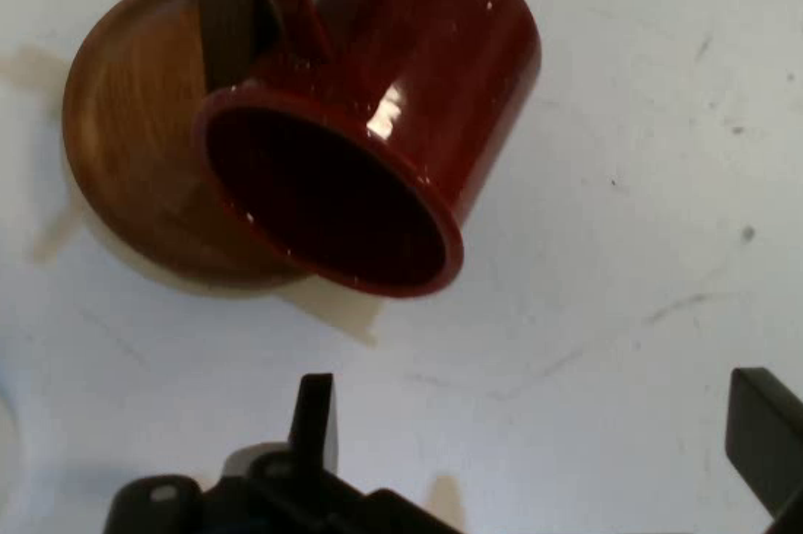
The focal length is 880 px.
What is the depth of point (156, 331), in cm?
36.1
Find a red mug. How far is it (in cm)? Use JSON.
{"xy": [397, 172], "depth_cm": 25.3}
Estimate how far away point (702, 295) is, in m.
0.390
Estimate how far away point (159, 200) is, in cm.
36.7
